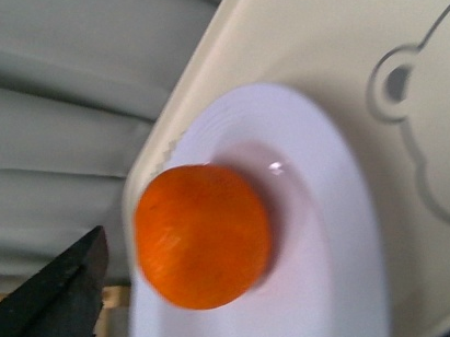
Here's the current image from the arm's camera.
**Where the orange seen at (200, 219) currently is, that's where the plate seen at (306, 334) should go; what's the move in the camera's left/right, up/down and forward/back directions?**
Left 4.9 centimetres, up 5.6 centimetres, back 0.6 centimetres.

**Quick check: is the orange seen at (200, 219) too wide for fingers that open to 3 centimetres? Reply YES or NO.**
YES.

